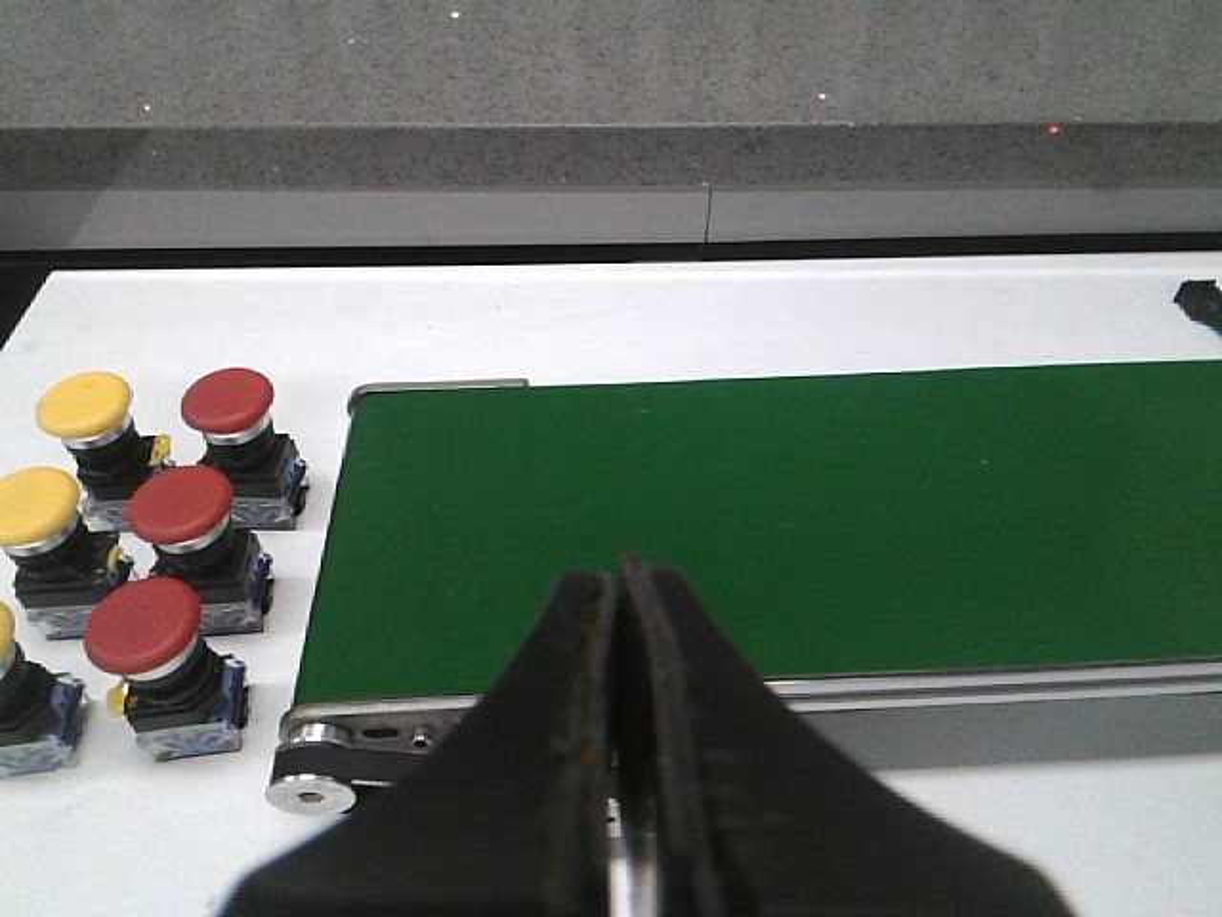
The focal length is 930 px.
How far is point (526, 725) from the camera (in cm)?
7.9
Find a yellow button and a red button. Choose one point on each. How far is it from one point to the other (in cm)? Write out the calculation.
Yellow button: pixel (83, 405), depth ≈ 40.1 cm
Red button: pixel (146, 621), depth ≈ 32.6 cm
Offset in the image plane ≈ 9.9 cm
Depth offset = 40.1 − 32.6 = 7.5 cm
Distance = √(offset in the image plane² + depth offset²) = √(9.9² + 7.5²) = 12.4 cm
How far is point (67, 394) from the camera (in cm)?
40.5
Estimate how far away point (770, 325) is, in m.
0.554
